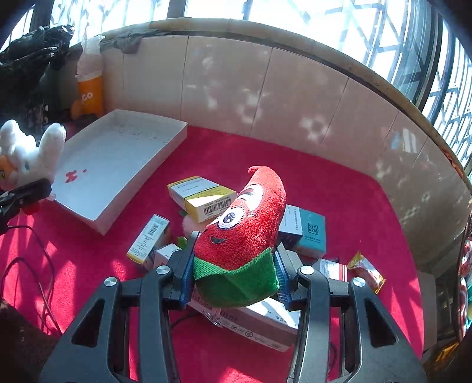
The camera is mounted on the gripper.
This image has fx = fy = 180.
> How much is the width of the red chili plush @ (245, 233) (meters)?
~0.042 m
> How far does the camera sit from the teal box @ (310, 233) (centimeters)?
~24.8 cm
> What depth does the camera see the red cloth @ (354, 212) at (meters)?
~0.336 m
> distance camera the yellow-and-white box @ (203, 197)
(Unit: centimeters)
~21.2 cm
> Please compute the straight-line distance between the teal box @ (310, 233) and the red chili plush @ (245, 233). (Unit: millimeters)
~192 mm
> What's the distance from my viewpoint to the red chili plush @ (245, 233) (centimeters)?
~9.3 cm
